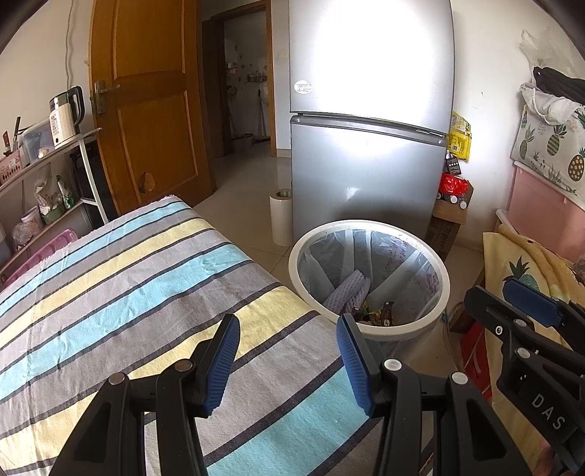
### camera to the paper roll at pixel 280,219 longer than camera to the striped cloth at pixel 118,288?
Yes.

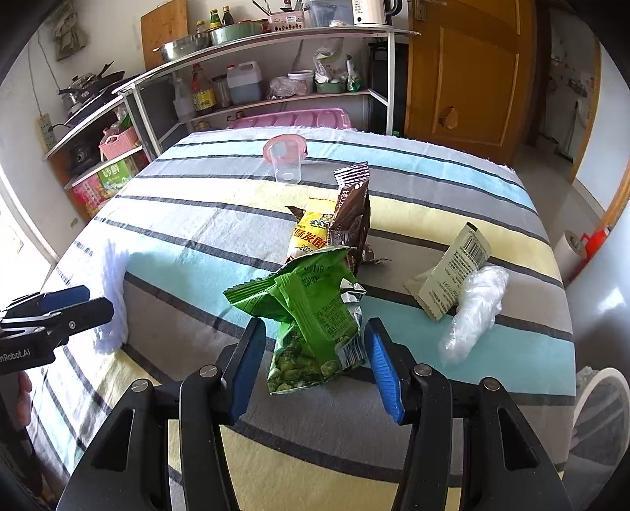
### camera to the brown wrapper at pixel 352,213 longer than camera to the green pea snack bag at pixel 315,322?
Yes.

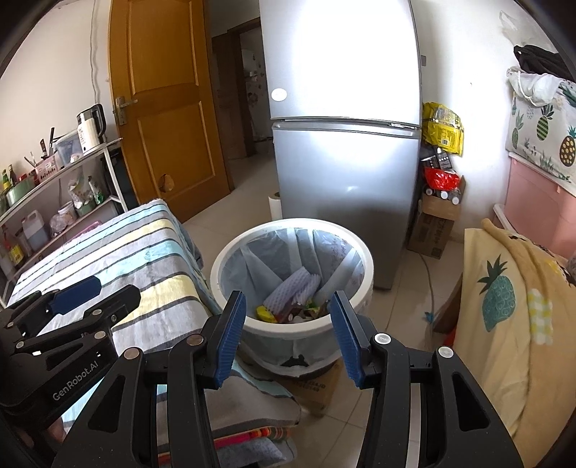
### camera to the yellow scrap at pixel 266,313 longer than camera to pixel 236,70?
No.

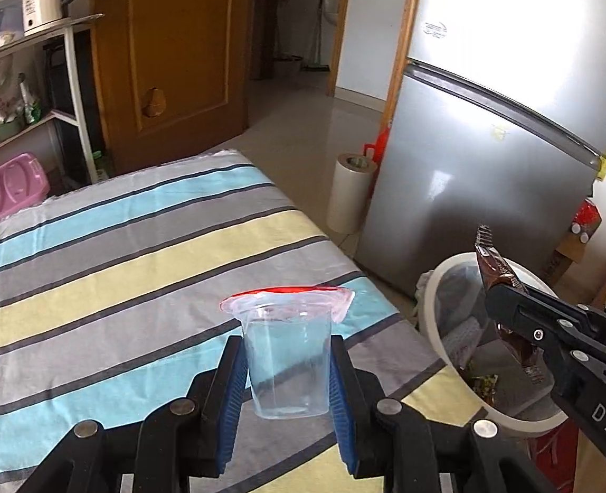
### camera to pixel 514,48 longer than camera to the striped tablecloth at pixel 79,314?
Yes.

